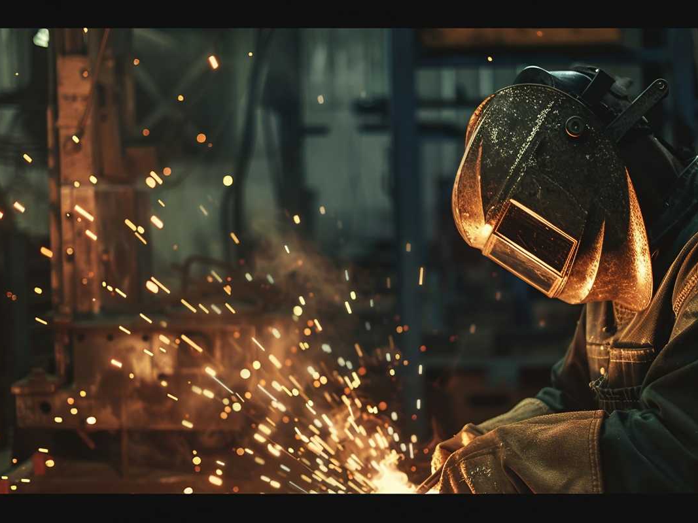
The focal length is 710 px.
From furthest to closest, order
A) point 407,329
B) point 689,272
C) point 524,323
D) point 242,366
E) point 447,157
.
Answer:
1. point 447,157
2. point 524,323
3. point 407,329
4. point 242,366
5. point 689,272

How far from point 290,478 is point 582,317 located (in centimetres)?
235

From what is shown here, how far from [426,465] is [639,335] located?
3.41 ft

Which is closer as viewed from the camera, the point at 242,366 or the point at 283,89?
the point at 242,366

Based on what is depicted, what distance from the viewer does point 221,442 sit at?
4087 mm

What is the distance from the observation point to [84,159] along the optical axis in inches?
151

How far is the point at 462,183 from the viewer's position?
1756 mm

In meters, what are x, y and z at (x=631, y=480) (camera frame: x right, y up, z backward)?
(0.56, -0.43, -1.37)

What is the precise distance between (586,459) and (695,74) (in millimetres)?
4144

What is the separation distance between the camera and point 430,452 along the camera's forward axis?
4.20 meters

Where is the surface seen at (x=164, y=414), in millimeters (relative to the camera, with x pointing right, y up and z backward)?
(-998, -827, -3841)

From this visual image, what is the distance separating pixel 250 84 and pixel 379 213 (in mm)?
3369

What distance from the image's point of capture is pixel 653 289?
65.2 inches

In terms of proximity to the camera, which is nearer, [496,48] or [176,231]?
[496,48]

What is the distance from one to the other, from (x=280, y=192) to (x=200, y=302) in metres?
3.56

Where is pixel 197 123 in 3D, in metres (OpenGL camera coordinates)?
(-1.43, 1.31, -6.70)

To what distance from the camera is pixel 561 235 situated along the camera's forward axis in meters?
1.63

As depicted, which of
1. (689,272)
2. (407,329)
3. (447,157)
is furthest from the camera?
(447,157)

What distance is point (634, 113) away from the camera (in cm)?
159

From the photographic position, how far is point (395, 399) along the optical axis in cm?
481

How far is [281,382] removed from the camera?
4499mm

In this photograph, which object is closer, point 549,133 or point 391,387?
point 549,133

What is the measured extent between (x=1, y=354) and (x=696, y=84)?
5245mm
